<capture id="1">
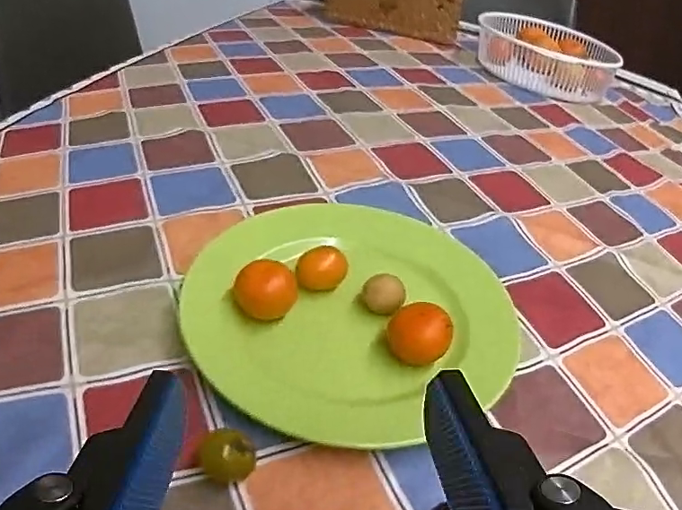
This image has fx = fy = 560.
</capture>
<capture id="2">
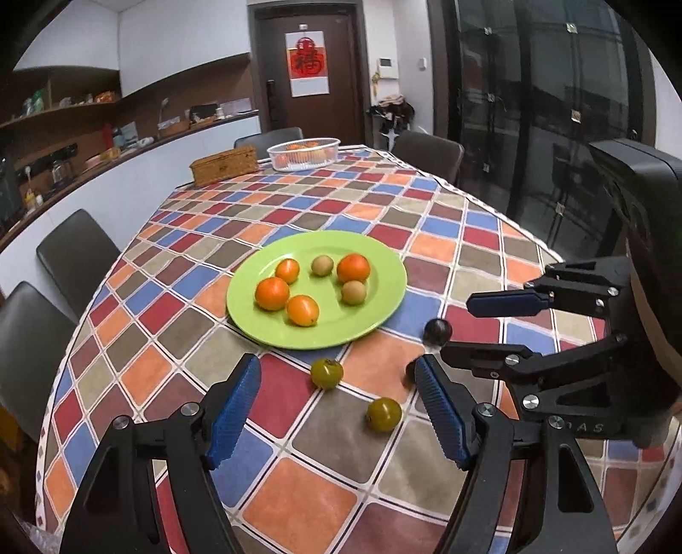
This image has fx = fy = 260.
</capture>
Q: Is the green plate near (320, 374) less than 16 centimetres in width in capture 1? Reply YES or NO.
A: NO
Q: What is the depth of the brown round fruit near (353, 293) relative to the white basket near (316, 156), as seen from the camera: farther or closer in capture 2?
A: closer
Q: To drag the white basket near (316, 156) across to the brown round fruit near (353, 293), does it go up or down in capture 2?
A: down
